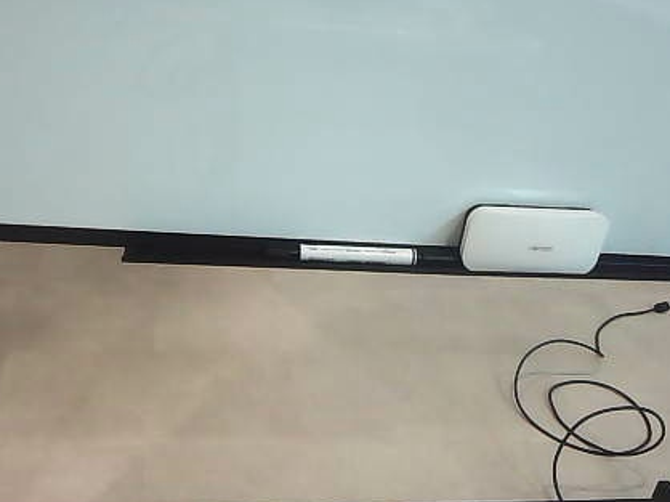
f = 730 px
What's the distance from my viewpoint to pixel 212,459? Give it in cm. Leave out the unit. -> 135
What's the distance from my viewpoint to pixel 444,385? Give it in cm. Leave out the unit. -> 165
What's the distance from my viewpoint to pixel 140,85? Give it in cm. Leave out the unit. -> 57
What's the distance from my viewpoint to pixel 550,379? Give it in cm. Leave out the unit. -> 173
What's the distance from my viewpoint to pixel 465,289? Give it in cm. Leave out the unit. -> 209
What's the distance from my viewpoint to pixel 478,84? Give it in cm. Leave out the unit. -> 62
